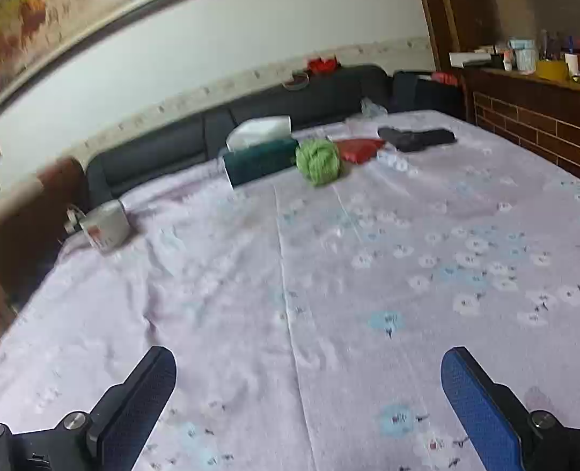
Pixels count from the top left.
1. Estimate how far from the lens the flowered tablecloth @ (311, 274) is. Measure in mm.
The camera is 315 mm from the flowered tablecloth @ (311, 274).
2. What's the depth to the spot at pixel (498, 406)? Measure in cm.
That's 6.5 cm.
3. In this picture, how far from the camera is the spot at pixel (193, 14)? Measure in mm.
I'd estimate 1507 mm.
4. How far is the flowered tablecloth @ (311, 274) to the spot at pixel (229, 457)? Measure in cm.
Roughly 18.8 cm.
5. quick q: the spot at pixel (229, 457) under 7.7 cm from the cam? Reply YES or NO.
NO
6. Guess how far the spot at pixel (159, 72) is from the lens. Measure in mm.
Somewhere near 1658 mm.
